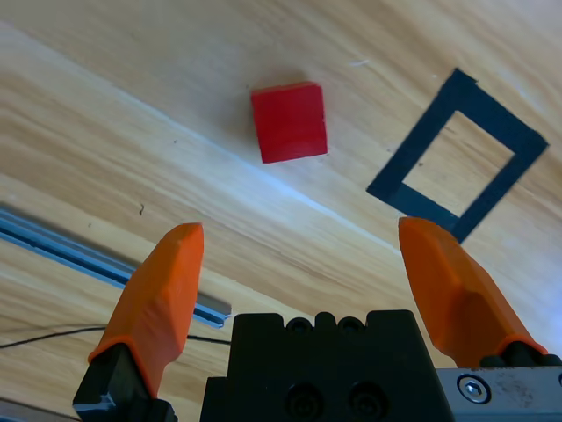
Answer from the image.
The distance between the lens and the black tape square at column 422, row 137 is 25.0 centimetres.
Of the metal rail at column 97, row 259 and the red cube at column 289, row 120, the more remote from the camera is the metal rail.
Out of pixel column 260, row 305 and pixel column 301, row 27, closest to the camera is pixel column 301, row 27.
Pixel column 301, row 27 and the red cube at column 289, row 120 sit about 6.6 centimetres from each other.
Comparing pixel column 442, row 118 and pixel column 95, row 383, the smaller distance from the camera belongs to pixel column 95, row 383.
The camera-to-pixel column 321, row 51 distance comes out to 22.1 centimetres.
